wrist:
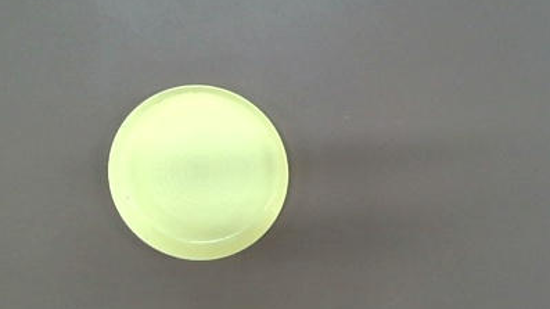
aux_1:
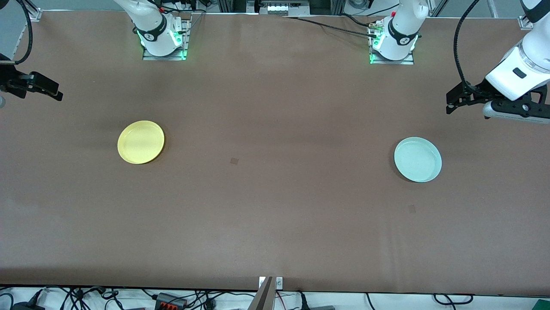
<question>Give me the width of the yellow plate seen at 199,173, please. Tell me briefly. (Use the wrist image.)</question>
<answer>The yellow plate seen at 199,173 is roughly 18.9 centimetres across.</answer>
